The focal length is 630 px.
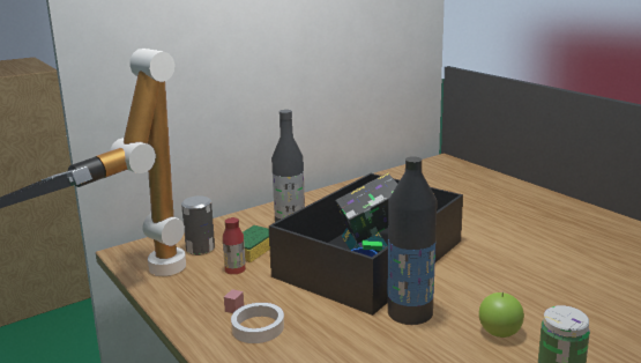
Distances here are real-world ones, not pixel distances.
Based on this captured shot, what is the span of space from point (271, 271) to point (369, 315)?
0.819ft

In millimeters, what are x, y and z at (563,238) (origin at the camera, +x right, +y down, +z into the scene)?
(582, 138, 1497)

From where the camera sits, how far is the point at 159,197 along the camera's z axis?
134.7 centimetres

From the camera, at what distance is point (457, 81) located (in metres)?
1.982

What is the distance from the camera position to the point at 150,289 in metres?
1.348

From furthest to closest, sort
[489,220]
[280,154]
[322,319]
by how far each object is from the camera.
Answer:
[489,220] → [280,154] → [322,319]

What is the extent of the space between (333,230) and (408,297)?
384 millimetres

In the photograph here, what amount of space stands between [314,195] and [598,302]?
81.9 cm

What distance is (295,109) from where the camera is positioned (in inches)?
69.65

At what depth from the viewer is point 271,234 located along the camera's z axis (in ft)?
4.378

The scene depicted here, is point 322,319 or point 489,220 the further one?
point 489,220

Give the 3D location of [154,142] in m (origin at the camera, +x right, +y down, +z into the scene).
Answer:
(-0.335, -0.079, 1.309)

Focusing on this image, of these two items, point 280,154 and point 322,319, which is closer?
point 322,319

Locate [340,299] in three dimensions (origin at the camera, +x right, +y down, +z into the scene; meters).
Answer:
(0.040, 0.233, 1.267)

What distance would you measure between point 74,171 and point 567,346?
34.00 inches

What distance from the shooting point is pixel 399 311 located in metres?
1.190

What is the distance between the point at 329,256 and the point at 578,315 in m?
0.468

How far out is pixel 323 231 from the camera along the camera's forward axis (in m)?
1.489

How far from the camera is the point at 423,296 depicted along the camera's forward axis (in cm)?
117.3

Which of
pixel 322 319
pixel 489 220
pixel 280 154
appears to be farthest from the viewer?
pixel 489 220

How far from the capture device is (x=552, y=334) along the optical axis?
3.248 ft

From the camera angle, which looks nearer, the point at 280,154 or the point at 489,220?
the point at 280,154

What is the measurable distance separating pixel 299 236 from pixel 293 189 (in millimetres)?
260
